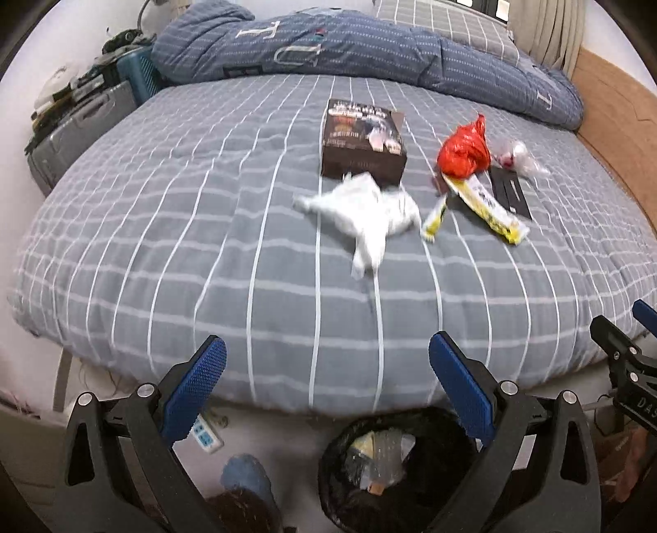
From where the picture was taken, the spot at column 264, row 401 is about 0.179m away.
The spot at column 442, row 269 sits 0.195m from the camera.
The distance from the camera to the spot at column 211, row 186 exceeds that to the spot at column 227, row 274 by 0.066m.
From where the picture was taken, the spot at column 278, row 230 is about 0.208m away.
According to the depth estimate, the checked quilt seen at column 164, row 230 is 0.217m from the camera.
